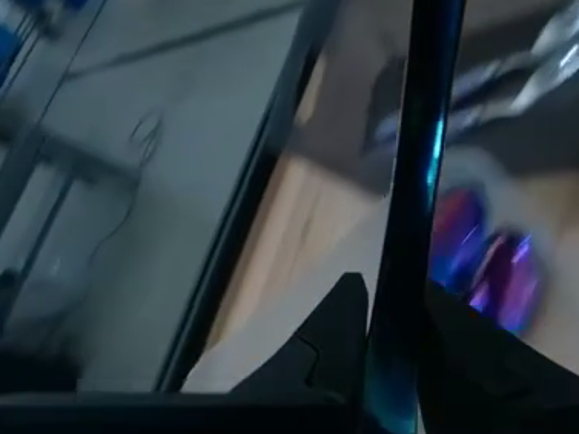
camera depth of point [384, 292] - 3.3 inches
depth at point [294, 315] - 13.8 inches
point [572, 382] range from camera - 2.3 inches
closest between point [140, 115] and point [507, 313] - point [507, 313]
